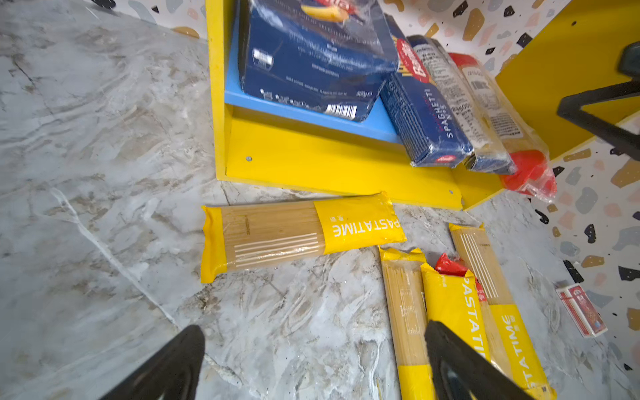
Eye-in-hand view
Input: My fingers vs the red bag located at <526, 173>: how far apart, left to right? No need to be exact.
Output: Should be 0.28 meters to the right.
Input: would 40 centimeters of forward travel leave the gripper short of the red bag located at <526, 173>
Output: no
